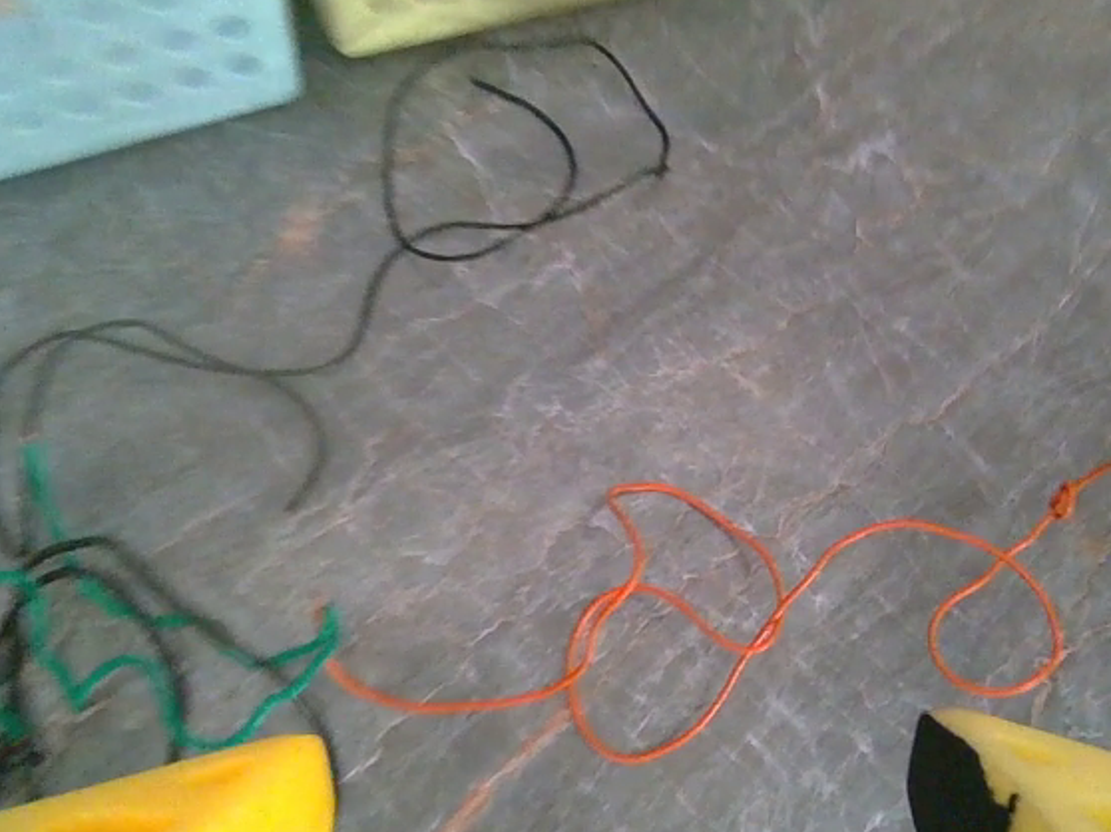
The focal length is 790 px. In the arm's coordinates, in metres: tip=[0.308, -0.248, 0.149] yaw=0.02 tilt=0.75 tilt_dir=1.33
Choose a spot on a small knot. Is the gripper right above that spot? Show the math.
Small knot: at (1066, 498)
Where the gripper would land: (512, 707)
Gap right in the image: about 0.191 m
Gap up in the image: about 0.066 m
Image right, in the arm's axes = (cos(yaw), sin(yaw)) = (cos(0.02), sin(0.02)) = (1.000, 0.020)
Image up, in the arm's axes = (-sin(yaw), cos(yaw)) = (-0.020, 1.000)
Move = gap right * image right + gap up * image up = 0.191 * (1.000, 0.020) + 0.066 * (-0.020, 1.000) = (0.190, 0.070) m
Goal = tip + move = (0.308, -0.248) + (0.190, 0.070) = (0.498, -0.178) m
Distance to move = sqrt(0.190^2 + 0.070^2) = 0.202 m
Lined up (within 0.02 m)? 0.202 >= 0.02, so no
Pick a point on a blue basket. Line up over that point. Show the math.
Blue basket: at (92, 66)
Where the gripper would land: (512, 707)
Gap right in the image: about -0.116 m
Gap up in the image: about 0.161 m
Image right, in the arm's axes = (cos(yaw), sin(yaw)) = (cos(0.02), sin(0.02)) = (1.000, 0.020)
Image up, in the arm's axes = (-sin(yaw), cos(yaw)) = (-0.020, 1.000)
Move = gap right * image right + gap up * image up = -0.116 * (1.000, 0.020) + 0.161 * (-0.020, 1.000) = (-0.119, 0.159) m
Goal = tip + move = (0.308, -0.248) + (-0.119, 0.159) = (0.189, -0.089) m
Distance to move = sqrt((-0.119)^2 + 0.159^2) = 0.199 m
Lined up already (within 0.02 m)? 0.199 >= 0.02, so no
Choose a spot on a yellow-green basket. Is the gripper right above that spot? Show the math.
Yellow-green basket: at (367, 16)
Where the gripper would land: (512, 707)
Gap right in the image: about -0.052 m
Gap up in the image: about 0.204 m
Image right, in the arm's axes = (cos(yaw), sin(yaw)) = (cos(0.02), sin(0.02)) = (1.000, 0.020)
Image up, in the arm's axes = (-sin(yaw), cos(yaw)) = (-0.020, 1.000)
Move = gap right * image right + gap up * image up = -0.052 * (1.000, 0.020) + 0.204 * (-0.020, 1.000) = (-0.056, 0.203) m
Goal = tip + move = (0.308, -0.248) + (-0.056, 0.203) = (0.252, -0.045) m
Distance to move = sqrt((-0.056)^2 + 0.203^2) = 0.211 m
Lined up (within 0.02 m)? 0.211 >= 0.02, so no
